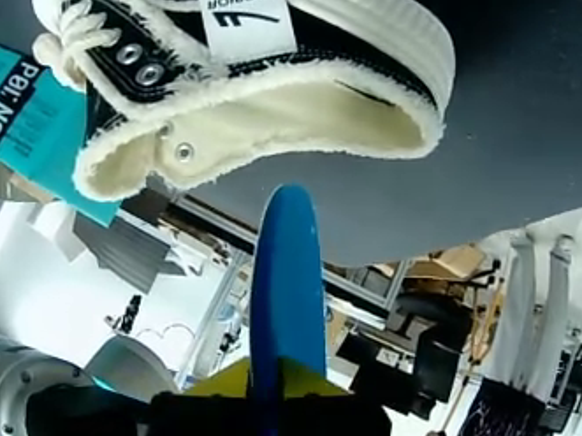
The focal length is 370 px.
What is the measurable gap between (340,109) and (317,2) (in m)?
0.063

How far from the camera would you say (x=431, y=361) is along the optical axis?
2.409 metres

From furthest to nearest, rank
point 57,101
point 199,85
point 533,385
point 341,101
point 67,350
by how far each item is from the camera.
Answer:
point 67,350
point 533,385
point 57,101
point 341,101
point 199,85

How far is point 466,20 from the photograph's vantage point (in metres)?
0.134

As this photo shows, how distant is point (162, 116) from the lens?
0.125 meters

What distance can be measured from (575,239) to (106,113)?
6.542 ft

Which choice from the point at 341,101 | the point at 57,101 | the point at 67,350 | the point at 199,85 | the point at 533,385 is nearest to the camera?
the point at 199,85

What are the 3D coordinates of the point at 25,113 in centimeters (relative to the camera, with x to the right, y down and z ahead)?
(-34.2, -13.8, 37.6)

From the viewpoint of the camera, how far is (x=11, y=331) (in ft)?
9.341

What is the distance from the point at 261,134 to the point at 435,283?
242.2cm

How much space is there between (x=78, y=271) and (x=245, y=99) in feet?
12.108

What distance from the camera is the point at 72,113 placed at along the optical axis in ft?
1.294

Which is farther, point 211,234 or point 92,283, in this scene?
point 92,283

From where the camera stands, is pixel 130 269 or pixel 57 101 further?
pixel 130 269

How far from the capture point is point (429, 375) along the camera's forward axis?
7.938 ft

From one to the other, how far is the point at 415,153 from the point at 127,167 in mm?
142

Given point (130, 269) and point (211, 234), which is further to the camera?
point (130, 269)

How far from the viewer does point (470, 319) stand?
2.307 metres

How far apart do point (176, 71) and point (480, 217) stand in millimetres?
268

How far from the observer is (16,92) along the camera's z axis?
14.92 inches

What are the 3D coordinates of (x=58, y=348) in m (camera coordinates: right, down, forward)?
(-2.247, 1.303, 2.942)

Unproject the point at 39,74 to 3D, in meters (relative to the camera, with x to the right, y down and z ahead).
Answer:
(-0.338, -0.198, 0.391)

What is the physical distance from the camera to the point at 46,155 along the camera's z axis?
0.379 m
